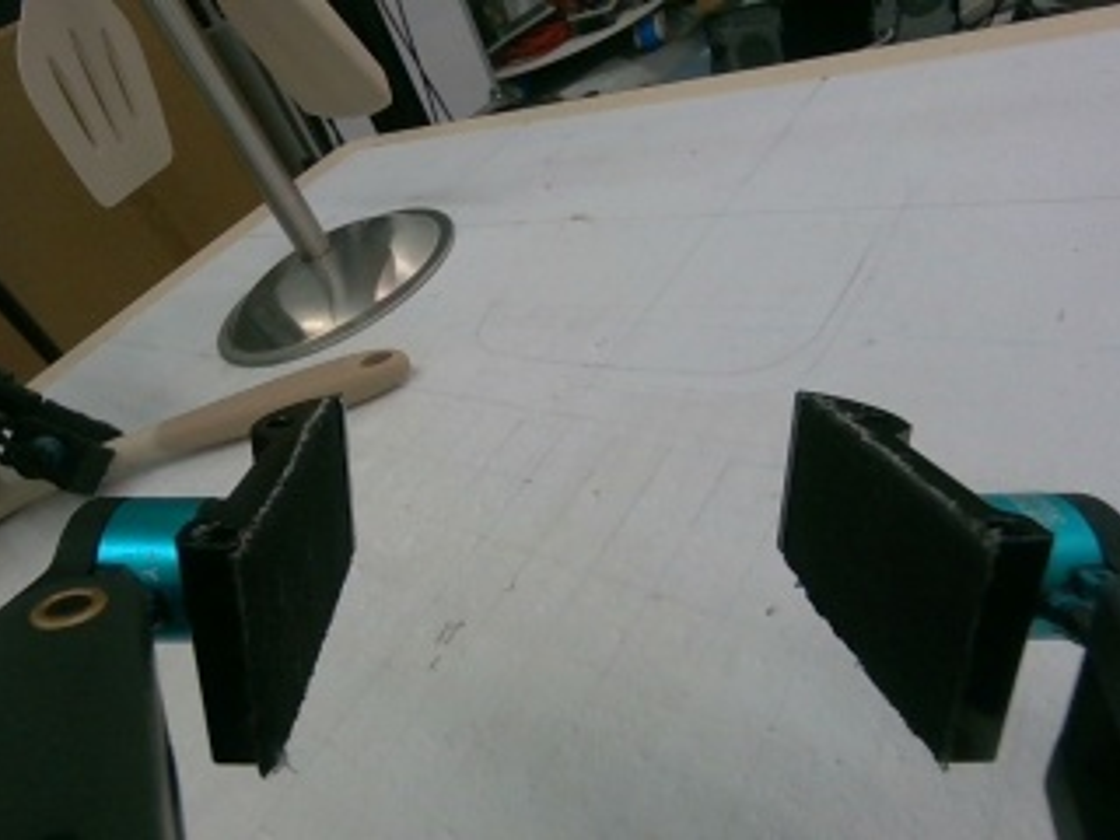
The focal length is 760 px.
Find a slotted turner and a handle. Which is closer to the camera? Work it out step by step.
Slotted turner: at (78, 57), depth ≈ 36.4 cm
Handle: at (362, 376), depth ≈ 31.1 cm
Compare the depths: 31.1 < 36.4
Answer: handle
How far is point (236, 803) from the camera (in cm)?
19.2
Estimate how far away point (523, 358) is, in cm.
29.5
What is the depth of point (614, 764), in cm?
16.2
